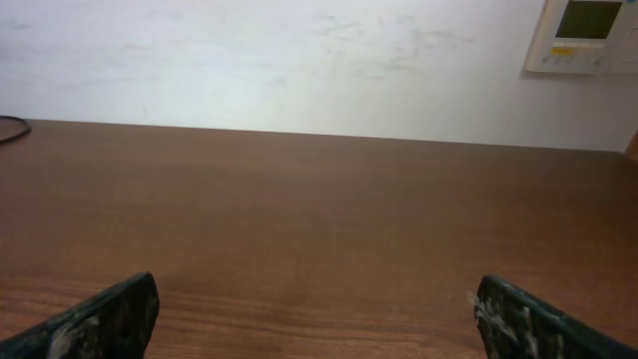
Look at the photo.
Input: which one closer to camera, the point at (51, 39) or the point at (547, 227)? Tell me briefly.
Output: Should be the point at (547, 227).
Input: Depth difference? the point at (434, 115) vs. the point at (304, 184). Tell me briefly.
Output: I'd say 13 centimetres.
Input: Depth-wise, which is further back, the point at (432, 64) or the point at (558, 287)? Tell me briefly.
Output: The more distant is the point at (432, 64).
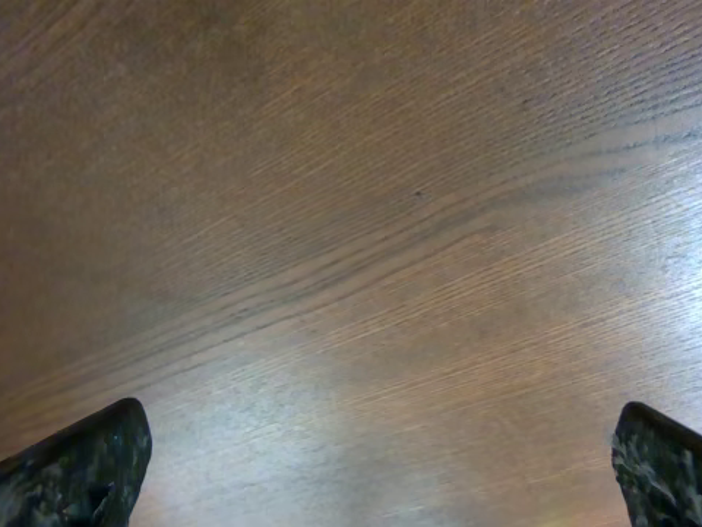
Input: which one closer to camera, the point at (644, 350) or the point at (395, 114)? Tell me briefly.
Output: Should be the point at (395, 114).
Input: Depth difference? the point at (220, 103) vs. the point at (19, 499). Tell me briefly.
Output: I'd say 16 centimetres.
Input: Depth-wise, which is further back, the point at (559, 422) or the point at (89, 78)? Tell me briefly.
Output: The more distant is the point at (559, 422).
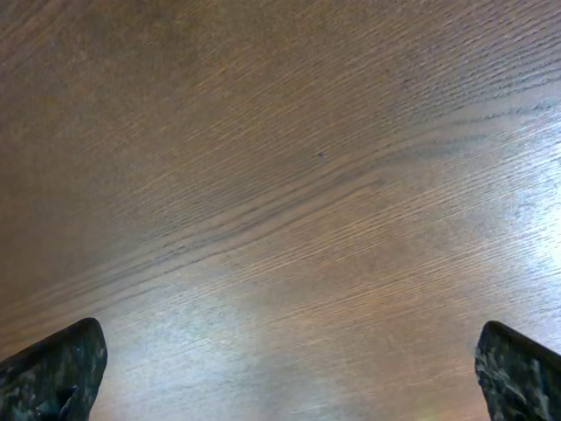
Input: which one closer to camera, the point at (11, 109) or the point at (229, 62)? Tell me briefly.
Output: Should be the point at (229, 62).
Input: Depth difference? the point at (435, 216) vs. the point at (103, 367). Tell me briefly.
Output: I'd say 14 centimetres.
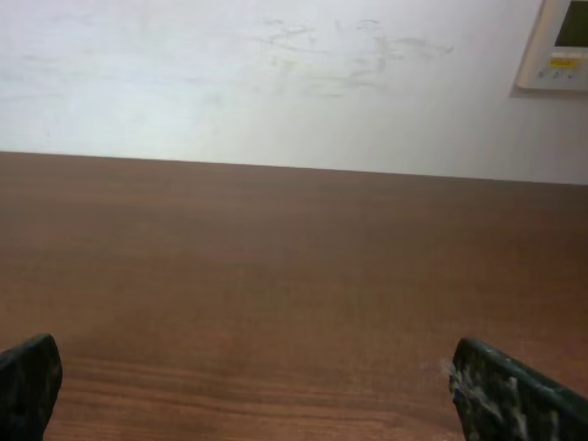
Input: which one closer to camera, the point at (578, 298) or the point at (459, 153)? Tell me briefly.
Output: Should be the point at (578, 298).
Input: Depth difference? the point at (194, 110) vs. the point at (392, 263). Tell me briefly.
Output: I'd say 15 centimetres.
